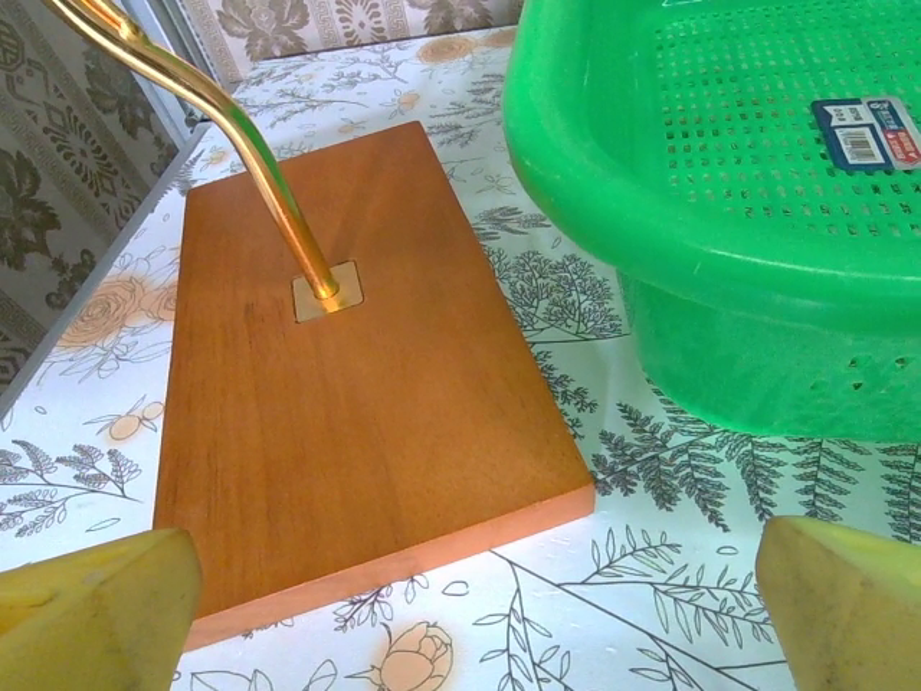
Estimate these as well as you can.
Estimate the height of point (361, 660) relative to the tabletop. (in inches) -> roughly 0.0 inches
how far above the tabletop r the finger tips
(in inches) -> roughly 2.4 inches
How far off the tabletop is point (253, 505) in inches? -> roughly 0.7 inches
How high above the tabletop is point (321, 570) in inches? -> roughly 0.7 inches
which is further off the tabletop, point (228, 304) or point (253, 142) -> point (253, 142)
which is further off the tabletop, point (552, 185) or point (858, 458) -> point (552, 185)
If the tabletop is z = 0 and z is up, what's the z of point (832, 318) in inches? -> roughly 3.6 inches
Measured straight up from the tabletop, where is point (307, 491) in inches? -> roughly 0.7 inches
